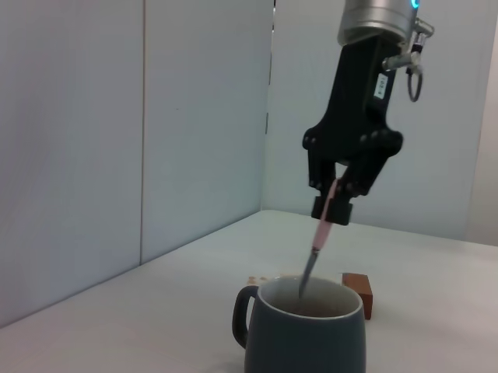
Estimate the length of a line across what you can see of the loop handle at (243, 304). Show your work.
Real span ≈ 5.2 cm
Endpoints: (236, 341), (248, 285)
Span in pixels = √((248 − 236)² + (341 − 285)²) = 57 px
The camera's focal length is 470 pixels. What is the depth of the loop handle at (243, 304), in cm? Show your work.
Depth = focal length × real span / span in pixels = 470 × 5.2 / 57 = 42.9 cm
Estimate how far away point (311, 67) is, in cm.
90.0
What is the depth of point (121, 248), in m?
0.608
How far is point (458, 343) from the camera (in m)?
0.478
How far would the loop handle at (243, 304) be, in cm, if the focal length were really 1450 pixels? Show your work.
Depth = focal length × real span / span in pixels = 1450 × 5.2 / 57 = 132.3 cm
